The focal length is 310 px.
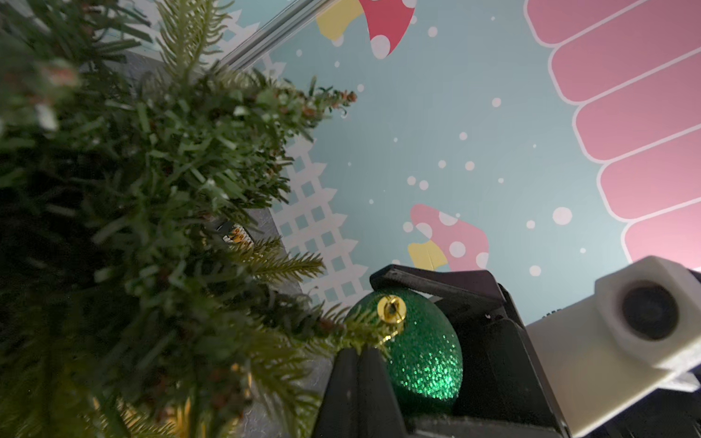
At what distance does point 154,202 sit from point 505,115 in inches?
24.59

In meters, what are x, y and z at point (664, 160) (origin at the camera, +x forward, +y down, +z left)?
(0.509, -0.090, -0.513)

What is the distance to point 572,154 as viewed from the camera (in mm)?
550

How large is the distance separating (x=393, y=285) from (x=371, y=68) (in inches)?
23.18

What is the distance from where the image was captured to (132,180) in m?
0.077

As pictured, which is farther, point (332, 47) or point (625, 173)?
point (332, 47)

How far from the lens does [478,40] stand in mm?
566

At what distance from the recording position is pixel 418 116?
0.624 metres

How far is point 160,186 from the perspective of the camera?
78mm

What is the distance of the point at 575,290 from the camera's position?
58.9cm

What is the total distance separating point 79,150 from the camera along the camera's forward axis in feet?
0.243

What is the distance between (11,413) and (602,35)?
74.2 centimetres

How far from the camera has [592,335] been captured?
0.163 metres

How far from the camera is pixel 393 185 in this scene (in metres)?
0.666

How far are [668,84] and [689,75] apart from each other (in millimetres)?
27

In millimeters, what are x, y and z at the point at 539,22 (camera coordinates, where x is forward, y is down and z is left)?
(532, -320, -328)

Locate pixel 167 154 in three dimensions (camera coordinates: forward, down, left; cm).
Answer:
(7.8, -1.5, 4.6)

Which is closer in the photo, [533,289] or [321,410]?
[321,410]

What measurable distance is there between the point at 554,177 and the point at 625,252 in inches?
6.58

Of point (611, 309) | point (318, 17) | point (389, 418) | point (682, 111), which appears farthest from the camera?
point (318, 17)

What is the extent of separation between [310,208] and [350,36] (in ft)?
1.181

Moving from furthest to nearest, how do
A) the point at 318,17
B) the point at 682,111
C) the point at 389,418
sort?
the point at 318,17 → the point at 682,111 → the point at 389,418

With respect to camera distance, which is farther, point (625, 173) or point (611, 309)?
point (625, 173)
